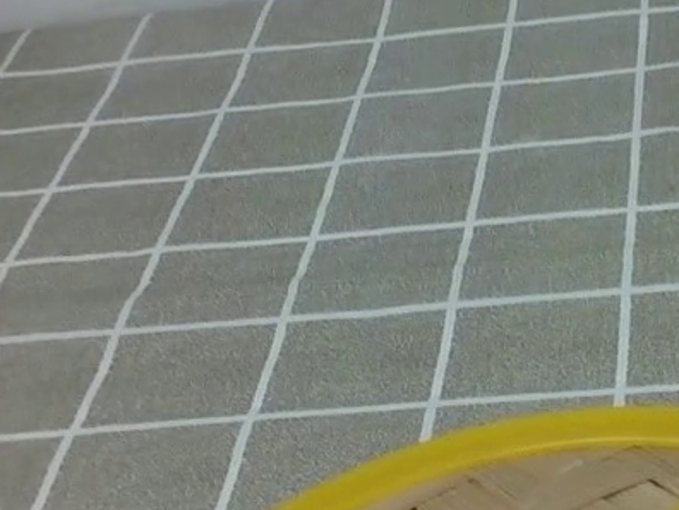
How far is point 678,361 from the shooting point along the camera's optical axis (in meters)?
0.37

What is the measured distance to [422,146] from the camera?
0.47 meters

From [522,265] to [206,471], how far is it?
10.0 cm

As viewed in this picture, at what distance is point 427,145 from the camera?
47.3 cm

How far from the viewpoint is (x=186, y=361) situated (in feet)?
1.37

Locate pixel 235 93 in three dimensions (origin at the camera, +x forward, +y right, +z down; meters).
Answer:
(0.527, -0.034, -0.054)

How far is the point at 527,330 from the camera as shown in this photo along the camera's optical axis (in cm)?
39.2

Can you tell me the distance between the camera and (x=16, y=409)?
419mm

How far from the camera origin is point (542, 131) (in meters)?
0.47

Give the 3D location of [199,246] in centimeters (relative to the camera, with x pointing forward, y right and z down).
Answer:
(46.0, -4.0, -0.2)

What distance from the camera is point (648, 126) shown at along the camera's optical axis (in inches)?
17.82

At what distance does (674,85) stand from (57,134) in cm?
20.5

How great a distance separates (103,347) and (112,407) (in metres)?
0.03

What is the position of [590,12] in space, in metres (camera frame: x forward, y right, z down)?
(0.516, 0.084, -0.082)

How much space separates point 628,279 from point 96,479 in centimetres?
14.1

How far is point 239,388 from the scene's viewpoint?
402 mm
